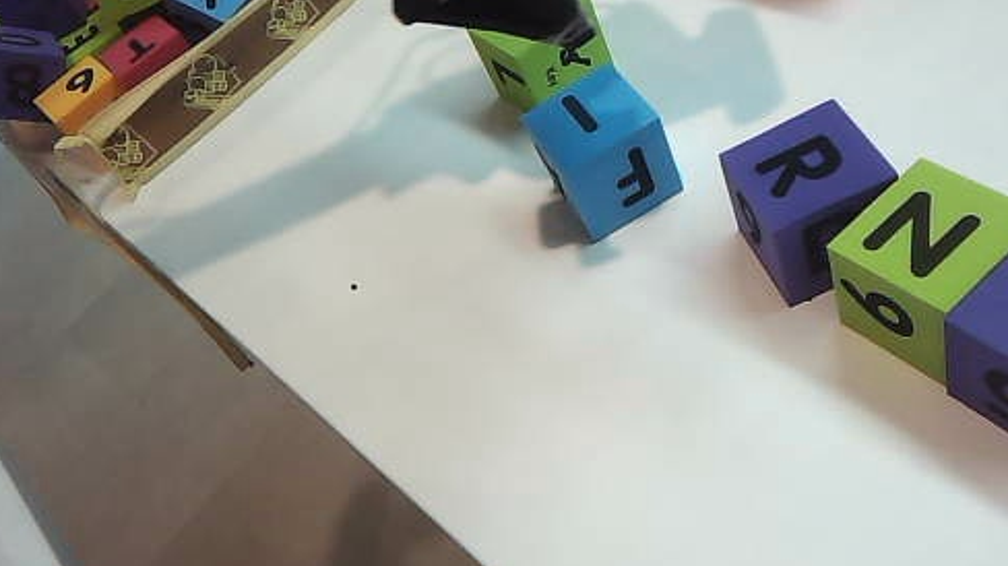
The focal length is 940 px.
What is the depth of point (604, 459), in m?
0.381
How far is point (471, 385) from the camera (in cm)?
42.8
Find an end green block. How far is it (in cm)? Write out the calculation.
Position in the image: (920, 248)
Opposite edges: (870, 340), (968, 180)
Apparent span = √((968 − 870)² + (340 − 180)²) = 188 px
Real span ≈ 6.8 cm
Depth = focal length × real span ÷ apparent span = 940 × 6.8 ÷ 188 = 34.0 cm
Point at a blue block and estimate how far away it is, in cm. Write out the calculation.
Position in the image: (597, 135)
Opposite edges: (570, 88), (645, 212)
Apparent span = √((645 − 570)² + (212 − 88)²) = 145 px
Real span ≈ 6.8 cm
Depth = focal length × real span ÷ apparent span = 940 × 6.8 ÷ 145 = 44.1 cm
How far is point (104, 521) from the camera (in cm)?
153.2
